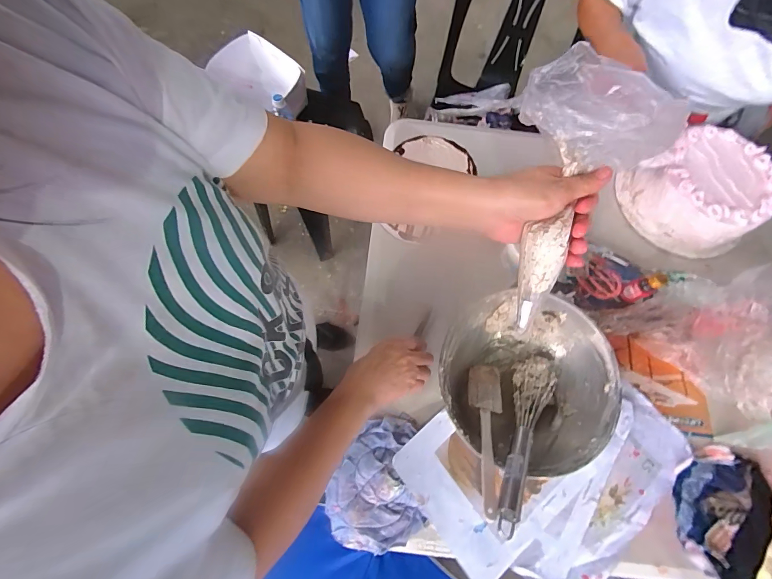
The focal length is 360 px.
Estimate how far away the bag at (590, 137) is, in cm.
33.4
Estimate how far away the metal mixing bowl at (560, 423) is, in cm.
51.9
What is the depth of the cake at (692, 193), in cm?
64.1
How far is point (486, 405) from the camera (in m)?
0.473
